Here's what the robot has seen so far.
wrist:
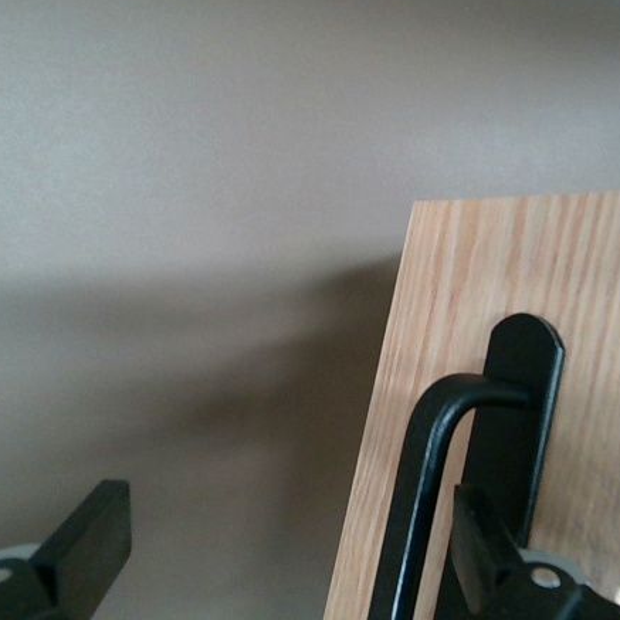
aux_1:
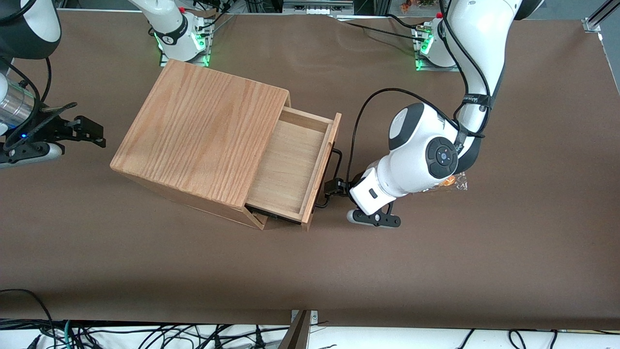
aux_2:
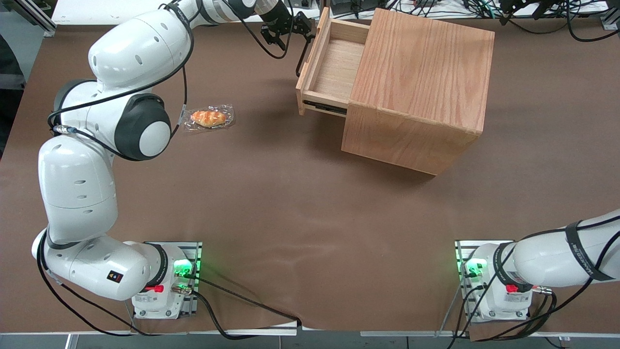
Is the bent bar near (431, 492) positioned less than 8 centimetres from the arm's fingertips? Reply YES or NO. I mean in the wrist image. YES
